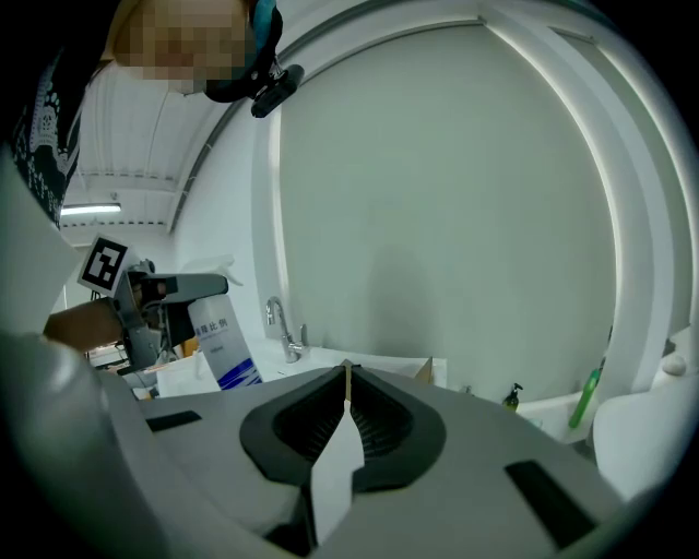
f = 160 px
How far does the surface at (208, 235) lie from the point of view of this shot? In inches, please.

That's 44.3 inches.

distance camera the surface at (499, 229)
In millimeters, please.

It's about 434 millimeters away.

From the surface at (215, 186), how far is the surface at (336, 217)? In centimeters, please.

That's roughly 121.3 centimeters.

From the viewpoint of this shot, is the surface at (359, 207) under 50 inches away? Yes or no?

Yes

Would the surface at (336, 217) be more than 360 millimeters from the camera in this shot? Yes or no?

Yes

